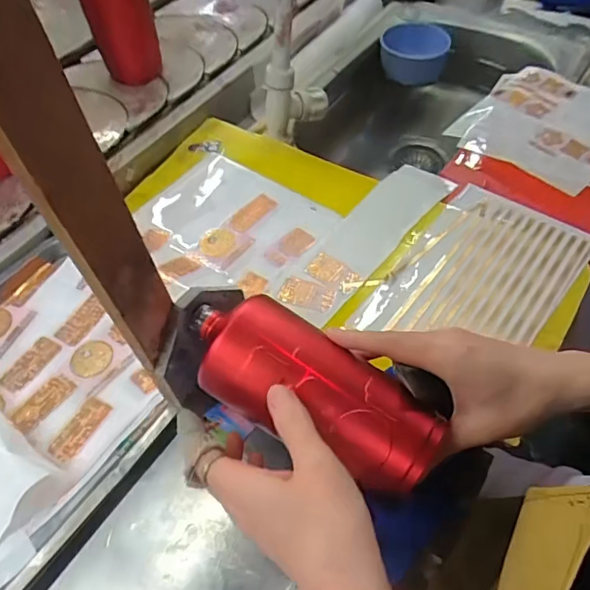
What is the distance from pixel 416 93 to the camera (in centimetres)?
88.8

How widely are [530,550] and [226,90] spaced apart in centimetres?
68.8

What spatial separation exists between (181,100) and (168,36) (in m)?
0.170

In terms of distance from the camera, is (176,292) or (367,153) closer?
(176,292)

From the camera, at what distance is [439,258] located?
54.6 centimetres

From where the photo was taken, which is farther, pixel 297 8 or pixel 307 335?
pixel 297 8

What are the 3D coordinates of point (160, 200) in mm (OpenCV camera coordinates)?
(-166, -114, 651)

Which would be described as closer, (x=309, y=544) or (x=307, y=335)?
(x=309, y=544)

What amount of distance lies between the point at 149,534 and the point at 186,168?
1.504 feet

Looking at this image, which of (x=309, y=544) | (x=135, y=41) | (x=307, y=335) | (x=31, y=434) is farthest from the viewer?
(x=135, y=41)

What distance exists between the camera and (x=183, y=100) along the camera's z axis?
2.359 feet

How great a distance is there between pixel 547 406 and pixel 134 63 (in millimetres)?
702

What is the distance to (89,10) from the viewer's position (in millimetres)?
701

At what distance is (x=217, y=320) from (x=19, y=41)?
0.207 meters

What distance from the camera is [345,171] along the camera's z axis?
64.8 centimetres

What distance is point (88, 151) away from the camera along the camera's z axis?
10.52 inches

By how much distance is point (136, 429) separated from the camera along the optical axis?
1.497 ft

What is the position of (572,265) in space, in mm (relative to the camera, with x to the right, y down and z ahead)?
(295, -29, 526)

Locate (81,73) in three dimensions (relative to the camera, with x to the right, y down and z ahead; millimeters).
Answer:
(-313, -323, 800)

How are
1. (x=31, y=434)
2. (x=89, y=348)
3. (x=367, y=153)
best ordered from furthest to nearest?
(x=367, y=153)
(x=89, y=348)
(x=31, y=434)

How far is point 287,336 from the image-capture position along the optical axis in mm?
359

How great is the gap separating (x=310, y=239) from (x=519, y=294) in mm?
230

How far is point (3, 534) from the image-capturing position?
15.46 inches
